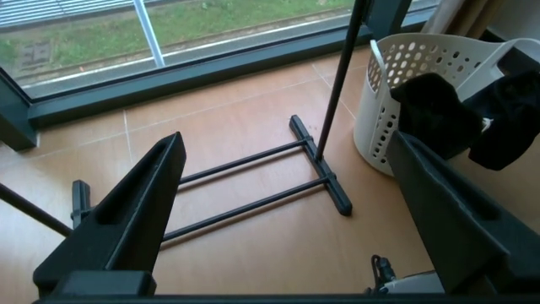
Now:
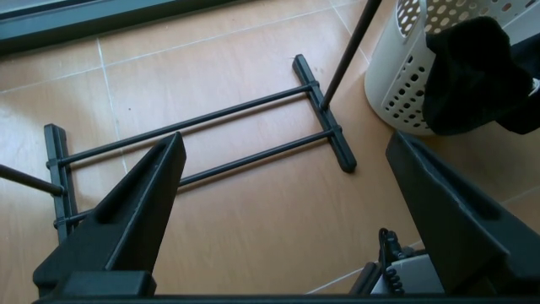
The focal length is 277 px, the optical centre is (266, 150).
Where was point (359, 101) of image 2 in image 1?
[351, 153]
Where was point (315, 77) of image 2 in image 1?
[309, 132]
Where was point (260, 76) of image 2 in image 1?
[261, 134]
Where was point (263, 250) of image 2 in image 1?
[268, 293]
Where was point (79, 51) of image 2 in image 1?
[108, 120]
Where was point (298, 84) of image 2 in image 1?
[294, 140]
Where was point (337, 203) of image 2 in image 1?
[337, 244]
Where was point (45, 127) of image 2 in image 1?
[74, 182]
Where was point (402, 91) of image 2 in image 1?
[383, 138]
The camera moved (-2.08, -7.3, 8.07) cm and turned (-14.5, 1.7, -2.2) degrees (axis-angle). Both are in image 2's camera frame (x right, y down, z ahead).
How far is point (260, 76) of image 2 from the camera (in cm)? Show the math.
Same point in image 1: (261, 134)
Lens distortion: small
With the camera's turn undone = (261, 134) rotated by (14.5, -1.7, 2.2) degrees = (254, 61)
Disparity in y = 61 - 76 = -15 px
Pixels from centre = 61 - 150 = -89 px
Depth = (focal length * move down - pixels from centre * move ahead) / disparity = (277 * (-7.3) - (-89) * 8.07) / (-15) = (-2022.1 - (-718.23)) / (-15) = -1303.87 / (-15) = 86.9 cm
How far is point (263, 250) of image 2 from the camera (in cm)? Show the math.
Same point in image 1: (268, 293)
Lens distortion: small
With the camera's turn undone = (268, 293) rotated by (14.5, -1.7, 2.2) degrees = (256, 213)
Disparity in y = 213 - 250 = -37 px
Pixels from centre = 213 - 150 = 63 px
Depth = (focal length * move down - pixels from centre * move ahead) / disparity = (277 * (-7.3) - 63 * 8.07) / (-37) = (-2022.1 - 508.41) / (-37) = -2530.51 / (-37) = 68.4 cm
